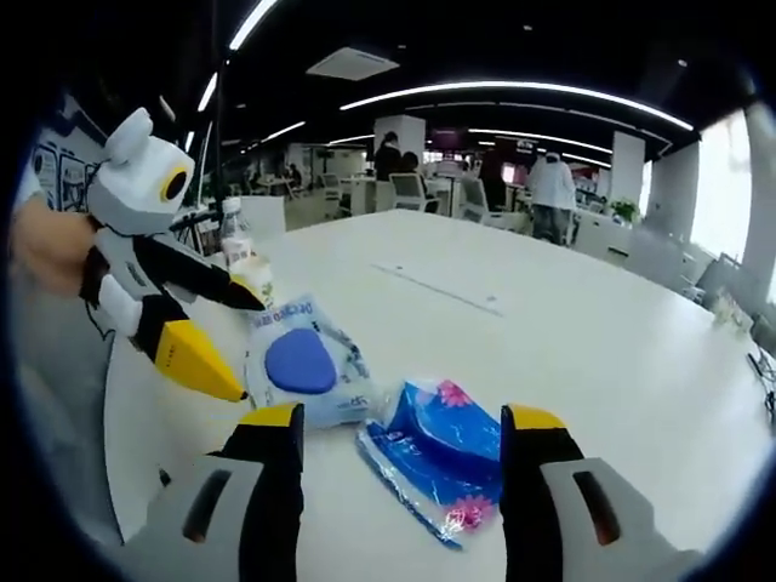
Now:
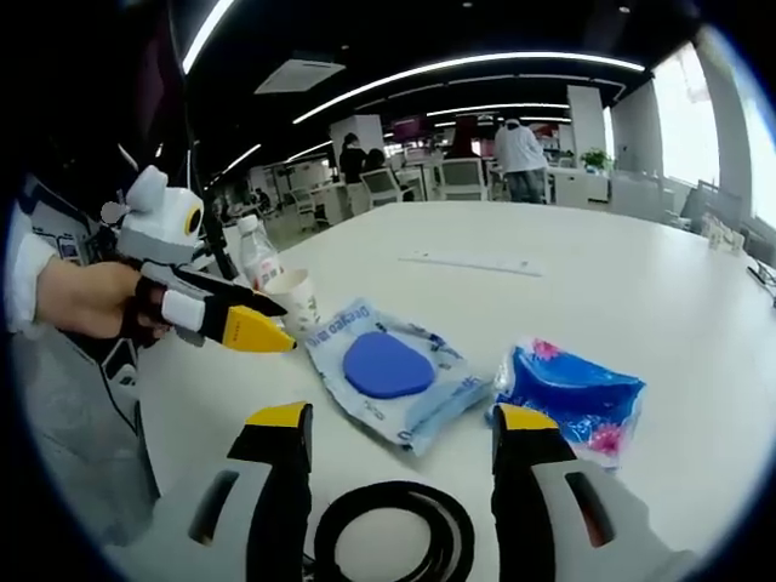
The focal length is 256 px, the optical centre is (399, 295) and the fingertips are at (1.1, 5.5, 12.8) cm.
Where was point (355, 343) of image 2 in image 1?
[286, 335]
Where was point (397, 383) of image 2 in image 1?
[299, 380]
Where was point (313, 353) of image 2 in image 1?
[252, 333]
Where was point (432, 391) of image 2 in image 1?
[324, 397]
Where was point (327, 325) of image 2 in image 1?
[273, 312]
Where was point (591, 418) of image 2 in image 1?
[463, 484]
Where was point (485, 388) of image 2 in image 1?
[366, 412]
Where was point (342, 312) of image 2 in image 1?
[289, 303]
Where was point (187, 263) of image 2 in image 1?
[163, 233]
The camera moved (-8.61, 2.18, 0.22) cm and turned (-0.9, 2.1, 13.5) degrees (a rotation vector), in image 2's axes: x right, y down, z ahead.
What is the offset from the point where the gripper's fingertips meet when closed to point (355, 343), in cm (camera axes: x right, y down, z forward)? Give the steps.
Same point in image 1: (286, 335)
Lens distortion: too large to triangulate
Estimated depth ~ 29.2 cm
Right of the camera ~ -5.1 cm
Down from the camera ~ 5.7 cm
From the fingertips = (right, down, depth) - fingertips = (-5.1, 5.7, 29.2) - (1.1, 5.5, 12.8) = (-6.2, 0.2, 16.4) cm
Between the fingers? no
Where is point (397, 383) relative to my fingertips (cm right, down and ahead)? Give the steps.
Same point in image 1: (299, 380)
Lens distortion: too large to triangulate
Estimated depth ~ 22.9 cm
Right of the camera ~ -0.3 cm
Down from the camera ~ 8.3 cm
From the fingertips = (right, down, depth) - fingertips = (-0.3, 8.3, 22.9) - (1.1, 5.5, 12.8) = (-1.4, 2.8, 10.1) cm
Between the fingers? no
